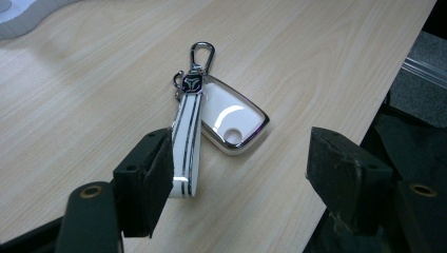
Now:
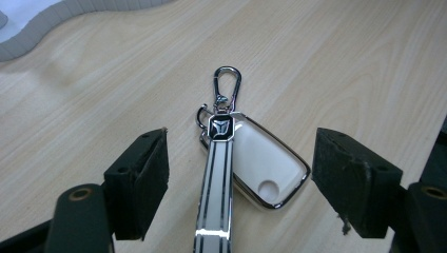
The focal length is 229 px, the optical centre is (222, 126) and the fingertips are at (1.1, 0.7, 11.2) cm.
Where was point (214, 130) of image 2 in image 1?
[186, 86]
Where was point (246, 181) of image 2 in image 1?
[213, 128]
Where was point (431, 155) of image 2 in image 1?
[378, 112]
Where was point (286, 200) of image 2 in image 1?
[246, 141]
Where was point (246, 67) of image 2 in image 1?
[219, 43]
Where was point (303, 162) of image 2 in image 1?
[263, 113]
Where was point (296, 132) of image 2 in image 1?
[262, 94]
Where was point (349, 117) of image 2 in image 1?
[308, 82]
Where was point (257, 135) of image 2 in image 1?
[226, 93]
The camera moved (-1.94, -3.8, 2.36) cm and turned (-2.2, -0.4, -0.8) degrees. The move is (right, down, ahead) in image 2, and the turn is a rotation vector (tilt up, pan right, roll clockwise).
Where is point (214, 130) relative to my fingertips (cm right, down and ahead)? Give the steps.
Same point in image 1: (186, 86)
Lens distortion: small
Without the rotation = (186, 86) rotated by (2.2, 0.4, 0.8) degrees = (188, 76)
Shift in y = 76 - 130 = -54 px
Pixels from centre = 76 - 126 = -50 px
Depth = (focal length × move down - pixels from centre × move ahead) / shift = (229 × (-3.8) - (-50) × 2.36) / (-54) = (-870.2 - (-118)) / (-54) = -752.2 / (-54) = 13.9 cm
Right of the camera = (x - centre x) × depth / focal length = (214 - 222) × 13.9 / 229 = -0.5 cm
Down from the camera = (y - centre y) × depth / focal length = (130 - 126) × 13.9 / 229 = 0.2 cm
Offset = (right, down, depth) - fingertips = (-0.5, 0.2, 13.9) - (1.1, 0.7, 11.2) = (-1.6, -0.5, 2.7) cm
Between the fingers? no
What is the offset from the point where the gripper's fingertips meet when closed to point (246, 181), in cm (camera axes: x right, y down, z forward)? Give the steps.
Same point in image 1: (213, 128)
Lens distortion: small
Without the rotation = (213, 128) rotated by (2.2, 0.4, 0.8) degrees = (215, 119)
Shift in y = 119 - 181 = -62 px
Pixels from centre = 119 - 126 = -7 px
Depth = (focal length × move down - pixels from centre × move ahead) / shift = (229 × (-3.8) - (-7) × 2.36) / (-62) = (-870.2 - (-16.52)) / (-62) = -853.68 / (-62) = 13.8 cm
Right of the camera = (x - centre x) × depth / focal length = (246 - 222) × 13.8 / 229 = 1.4 cm
Down from the camera = (y - centre y) × depth / focal length = (181 - 126) × 13.8 / 229 = 3.3 cm
Offset = (right, down, depth) - fingertips = (1.4, 3.3, 13.8) - (1.1, 0.7, 11.2) = (0.3, 2.6, 2.6) cm
Between the fingers? no
